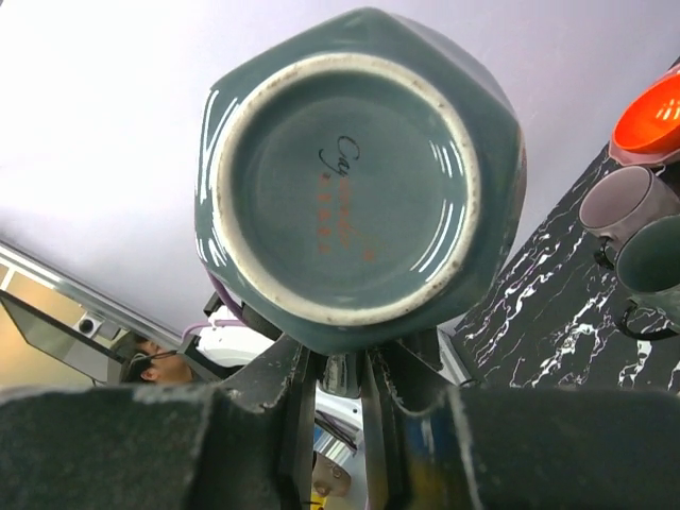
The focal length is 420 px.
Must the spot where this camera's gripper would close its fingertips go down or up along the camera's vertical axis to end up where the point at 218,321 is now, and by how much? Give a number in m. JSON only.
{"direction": "down", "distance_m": 0.054}

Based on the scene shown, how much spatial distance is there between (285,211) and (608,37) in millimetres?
826

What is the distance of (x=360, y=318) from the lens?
7.2 centimetres

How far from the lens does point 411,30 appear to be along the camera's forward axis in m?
0.070

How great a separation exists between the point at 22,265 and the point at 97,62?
375 mm

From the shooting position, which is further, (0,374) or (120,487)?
(0,374)

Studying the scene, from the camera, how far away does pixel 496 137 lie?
0.224 ft

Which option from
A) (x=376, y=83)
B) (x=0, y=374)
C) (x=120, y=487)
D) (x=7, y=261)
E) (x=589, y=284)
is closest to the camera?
(x=120, y=487)

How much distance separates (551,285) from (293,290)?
2.071 ft

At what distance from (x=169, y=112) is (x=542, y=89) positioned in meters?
0.622

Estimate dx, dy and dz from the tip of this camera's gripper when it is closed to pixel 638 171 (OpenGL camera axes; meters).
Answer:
(0.338, 0.120, -0.322)

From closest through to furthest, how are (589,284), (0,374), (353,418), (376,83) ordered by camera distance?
(376,83) → (353,418) → (589,284) → (0,374)

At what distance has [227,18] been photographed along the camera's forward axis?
0.639 m

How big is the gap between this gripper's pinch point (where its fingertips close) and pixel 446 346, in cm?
66.7

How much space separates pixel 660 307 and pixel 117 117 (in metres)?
0.779

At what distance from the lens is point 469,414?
3.2 cm

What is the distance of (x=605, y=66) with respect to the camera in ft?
2.253

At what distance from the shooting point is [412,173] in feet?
0.232

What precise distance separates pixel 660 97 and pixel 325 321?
67.7 centimetres

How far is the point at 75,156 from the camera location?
0.693m

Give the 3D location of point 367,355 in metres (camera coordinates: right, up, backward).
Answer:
(0.006, -0.023, -0.100)

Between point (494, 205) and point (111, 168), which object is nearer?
point (494, 205)

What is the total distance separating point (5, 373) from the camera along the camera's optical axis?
868 mm

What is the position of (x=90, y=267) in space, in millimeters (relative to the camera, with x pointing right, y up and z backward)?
(-466, -14, -759)

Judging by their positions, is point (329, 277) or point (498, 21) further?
point (498, 21)

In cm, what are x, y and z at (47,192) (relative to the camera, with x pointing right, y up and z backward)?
(-51.3, 11.5, -71.0)

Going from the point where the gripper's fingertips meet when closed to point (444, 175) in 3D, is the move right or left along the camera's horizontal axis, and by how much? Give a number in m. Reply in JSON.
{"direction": "right", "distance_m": 0.019}
